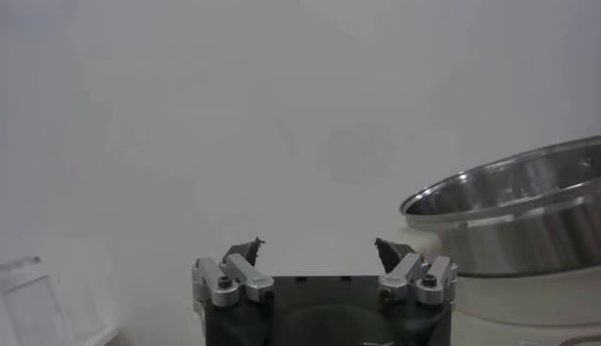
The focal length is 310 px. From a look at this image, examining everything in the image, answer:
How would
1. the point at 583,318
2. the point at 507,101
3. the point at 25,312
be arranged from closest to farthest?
the point at 583,318, the point at 25,312, the point at 507,101

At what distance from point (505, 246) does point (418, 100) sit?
19.07 inches

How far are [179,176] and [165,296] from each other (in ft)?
0.874

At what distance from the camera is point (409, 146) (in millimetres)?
711

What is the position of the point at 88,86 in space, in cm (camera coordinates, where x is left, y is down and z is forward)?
(42.0, -17.2, 60.2)

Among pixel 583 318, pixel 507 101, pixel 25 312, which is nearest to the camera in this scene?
pixel 583 318

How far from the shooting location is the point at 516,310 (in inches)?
12.00

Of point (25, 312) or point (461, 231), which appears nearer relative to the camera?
point (461, 231)

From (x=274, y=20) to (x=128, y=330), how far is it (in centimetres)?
74.6

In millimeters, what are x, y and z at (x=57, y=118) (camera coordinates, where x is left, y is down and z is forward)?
(477, -108, 597)

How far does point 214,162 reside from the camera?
65.7 cm

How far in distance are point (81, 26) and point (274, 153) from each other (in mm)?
447

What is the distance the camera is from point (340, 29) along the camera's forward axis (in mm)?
685

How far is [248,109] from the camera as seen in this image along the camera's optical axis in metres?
0.660

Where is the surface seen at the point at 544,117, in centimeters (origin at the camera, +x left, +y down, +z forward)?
(-58.3, -13.7, 73.5)

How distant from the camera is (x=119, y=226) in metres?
0.637

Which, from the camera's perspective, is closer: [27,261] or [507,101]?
[27,261]

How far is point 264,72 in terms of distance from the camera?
66.2 cm

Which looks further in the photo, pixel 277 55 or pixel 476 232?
pixel 277 55

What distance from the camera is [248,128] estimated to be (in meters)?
0.662

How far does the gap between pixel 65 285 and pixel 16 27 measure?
0.507 metres

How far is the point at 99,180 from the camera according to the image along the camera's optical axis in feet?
2.038

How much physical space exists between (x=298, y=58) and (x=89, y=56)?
415 mm
